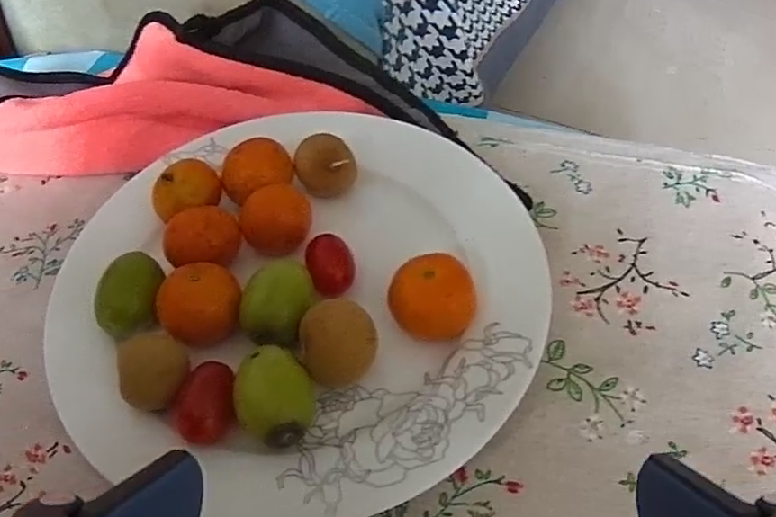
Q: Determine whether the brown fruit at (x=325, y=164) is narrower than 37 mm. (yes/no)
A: Yes.
